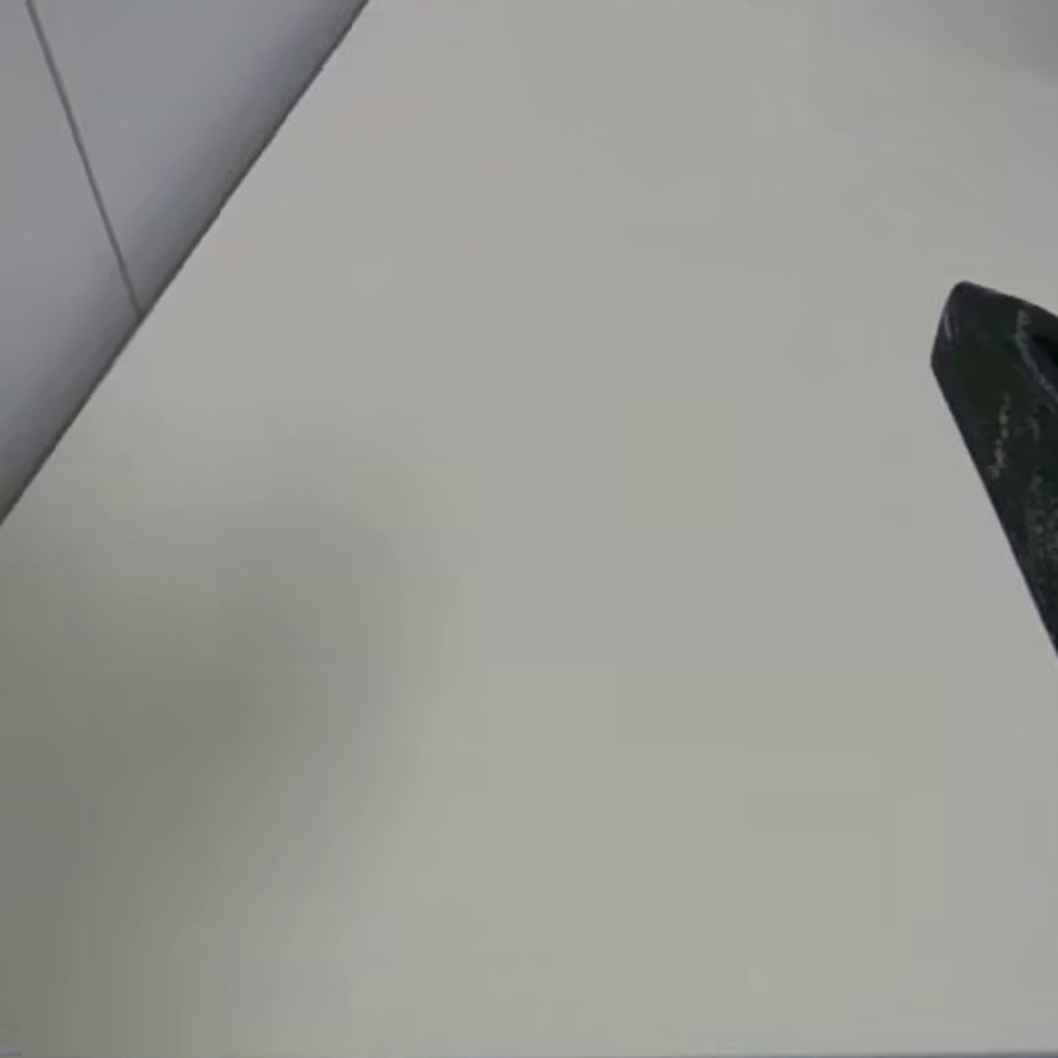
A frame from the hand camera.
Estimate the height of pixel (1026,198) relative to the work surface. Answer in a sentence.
It's 0.000m up.
